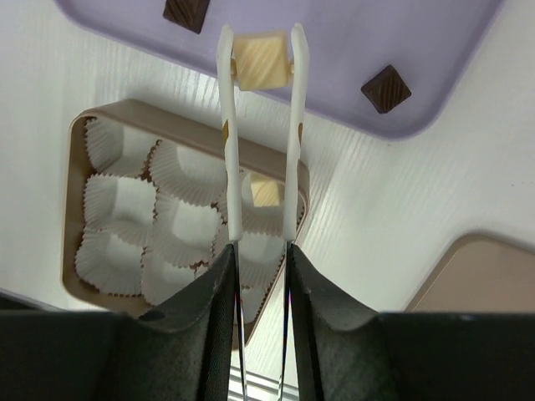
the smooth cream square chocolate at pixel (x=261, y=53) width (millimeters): 23
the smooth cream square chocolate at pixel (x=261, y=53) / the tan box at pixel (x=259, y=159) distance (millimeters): 116
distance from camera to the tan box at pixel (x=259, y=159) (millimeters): 249
